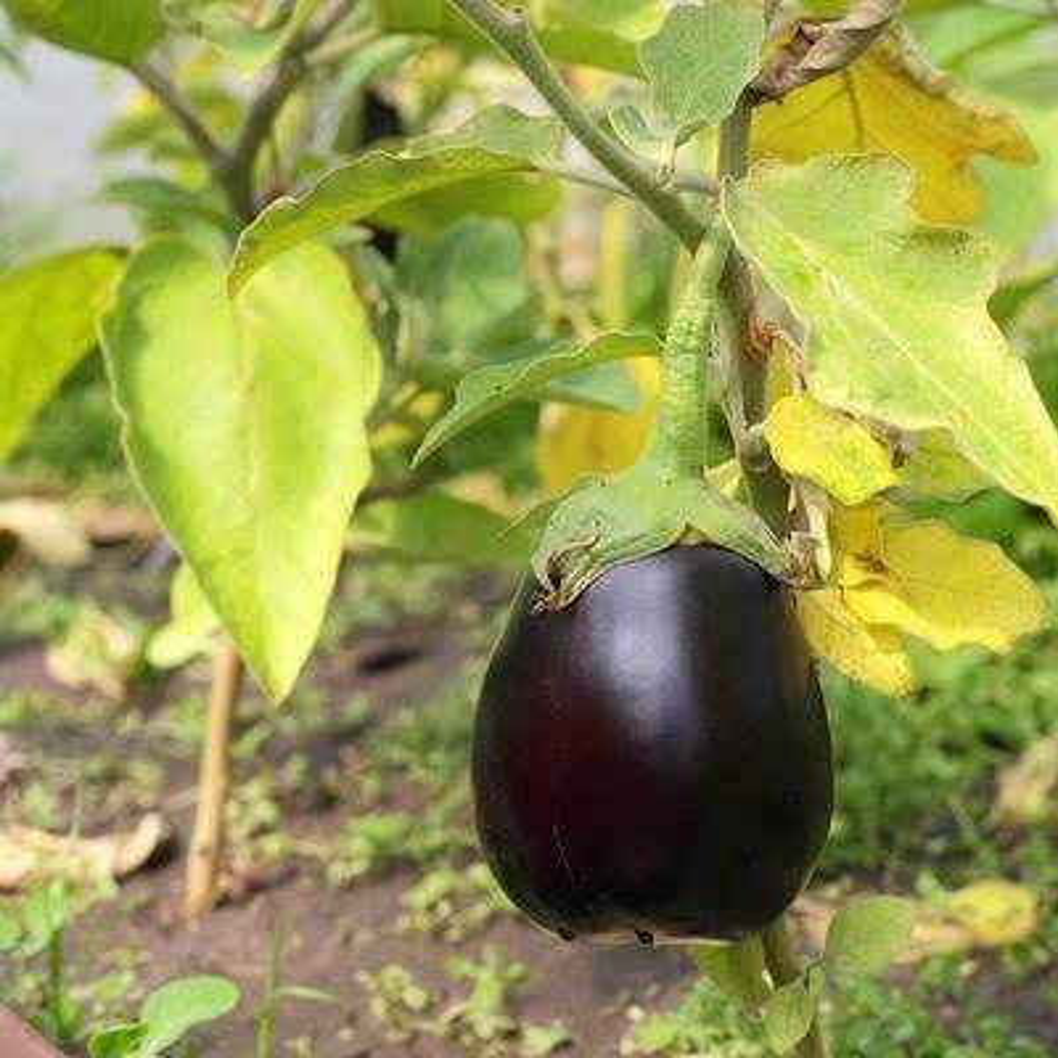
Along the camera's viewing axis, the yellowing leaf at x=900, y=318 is 3.4 ft out.
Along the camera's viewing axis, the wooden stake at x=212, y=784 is 4.9 ft out.
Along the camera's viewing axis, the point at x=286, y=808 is 5.5 ft out.
